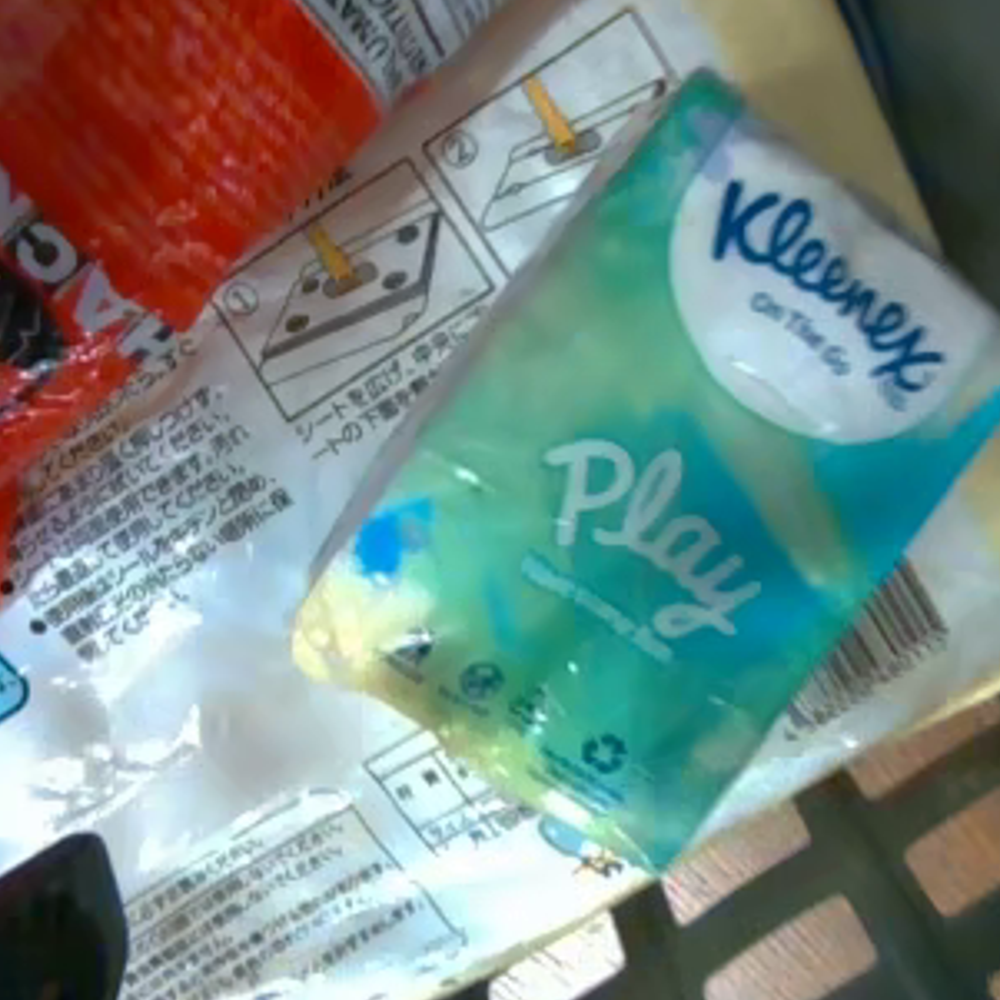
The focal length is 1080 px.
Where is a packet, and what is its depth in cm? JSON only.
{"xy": [732, 390], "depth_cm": 11.2}
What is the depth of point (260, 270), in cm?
13.2
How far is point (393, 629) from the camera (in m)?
0.12
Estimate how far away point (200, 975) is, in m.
0.15
